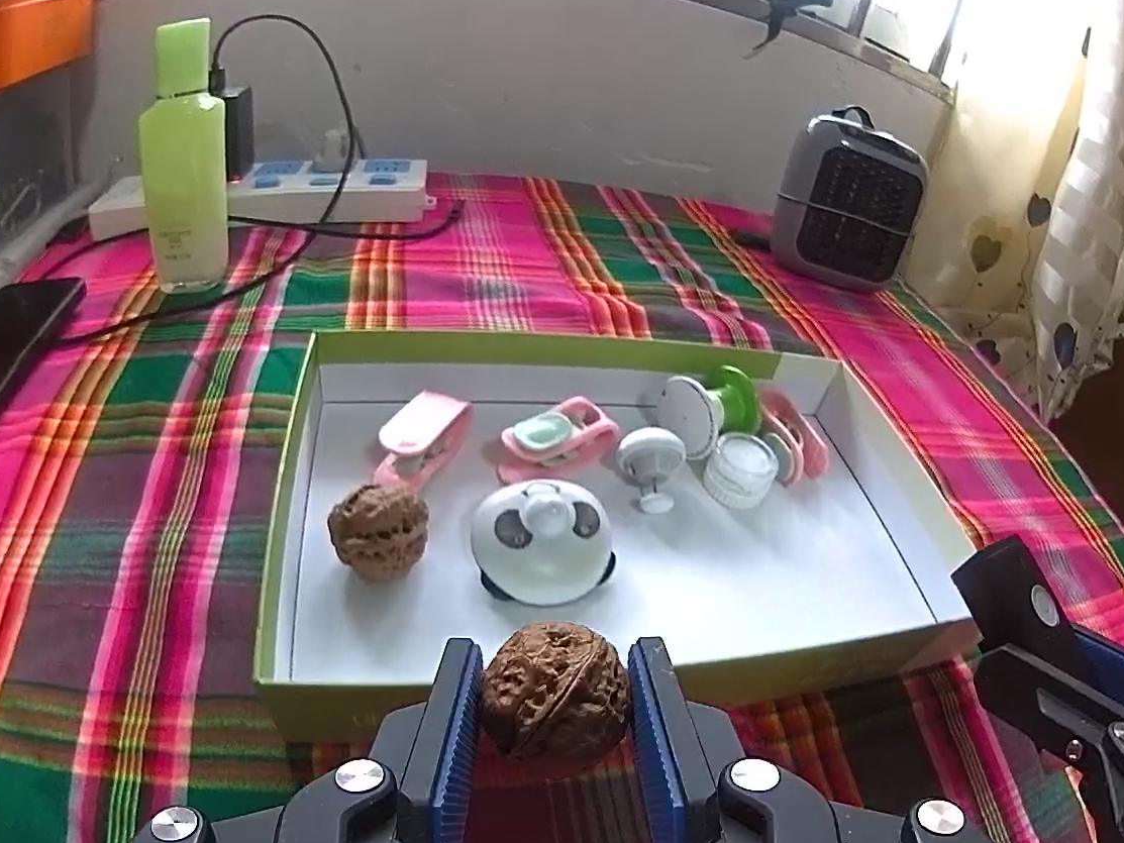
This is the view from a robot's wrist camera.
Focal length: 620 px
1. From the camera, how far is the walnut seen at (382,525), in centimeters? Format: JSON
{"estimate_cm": 17.5}
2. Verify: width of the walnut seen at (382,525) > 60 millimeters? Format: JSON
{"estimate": false}
